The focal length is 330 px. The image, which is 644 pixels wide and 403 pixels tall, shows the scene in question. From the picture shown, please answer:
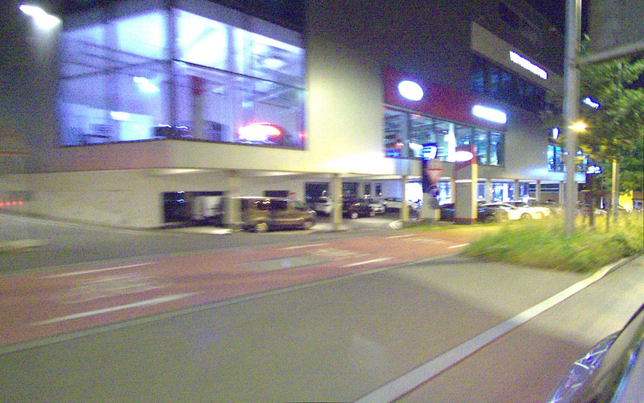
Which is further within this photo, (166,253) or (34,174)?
(34,174)

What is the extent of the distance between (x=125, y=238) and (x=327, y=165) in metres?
9.92

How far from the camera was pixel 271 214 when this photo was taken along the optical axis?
18.8 m

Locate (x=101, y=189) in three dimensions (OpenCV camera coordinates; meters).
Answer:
(-12.97, -0.45, 19.95)

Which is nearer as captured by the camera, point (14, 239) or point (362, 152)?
point (14, 239)

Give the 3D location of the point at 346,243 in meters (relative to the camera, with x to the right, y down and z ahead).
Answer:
(0.83, 1.25, 9.38)

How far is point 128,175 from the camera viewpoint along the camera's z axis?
20.9 m

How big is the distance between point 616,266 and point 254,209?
578 inches

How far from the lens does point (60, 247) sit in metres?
8.18

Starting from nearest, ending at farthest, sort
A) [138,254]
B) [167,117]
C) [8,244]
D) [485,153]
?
[138,254] → [8,244] → [167,117] → [485,153]

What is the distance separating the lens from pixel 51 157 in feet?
48.2

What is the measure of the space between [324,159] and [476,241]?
9564 mm

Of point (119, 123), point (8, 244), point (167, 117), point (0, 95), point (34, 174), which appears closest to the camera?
point (8, 244)

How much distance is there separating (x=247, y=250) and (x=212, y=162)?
20.9 feet

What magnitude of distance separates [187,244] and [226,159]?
568 cm

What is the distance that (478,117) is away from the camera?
26.2 metres

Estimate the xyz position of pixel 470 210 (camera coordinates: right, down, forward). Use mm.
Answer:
(8379, 688, 18273)

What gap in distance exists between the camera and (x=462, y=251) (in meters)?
8.67

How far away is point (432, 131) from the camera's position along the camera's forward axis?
2290 cm

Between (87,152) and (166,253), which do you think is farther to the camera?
(87,152)

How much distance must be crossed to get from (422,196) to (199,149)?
13558 mm

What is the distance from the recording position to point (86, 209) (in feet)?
63.8

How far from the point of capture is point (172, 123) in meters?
12.4
